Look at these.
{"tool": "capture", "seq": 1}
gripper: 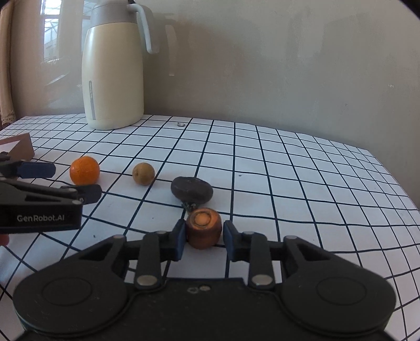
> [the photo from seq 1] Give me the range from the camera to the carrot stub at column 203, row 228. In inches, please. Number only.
5.3
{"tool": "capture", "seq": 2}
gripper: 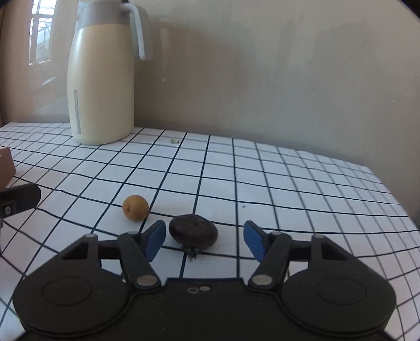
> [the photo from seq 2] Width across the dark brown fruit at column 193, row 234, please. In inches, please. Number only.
1.5
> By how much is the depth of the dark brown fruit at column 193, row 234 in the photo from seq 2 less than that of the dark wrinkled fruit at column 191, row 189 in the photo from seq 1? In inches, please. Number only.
1.2
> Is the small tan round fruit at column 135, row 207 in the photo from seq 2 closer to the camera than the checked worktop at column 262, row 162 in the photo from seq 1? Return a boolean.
True
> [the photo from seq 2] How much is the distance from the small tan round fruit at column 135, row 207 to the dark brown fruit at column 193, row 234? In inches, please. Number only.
2.5
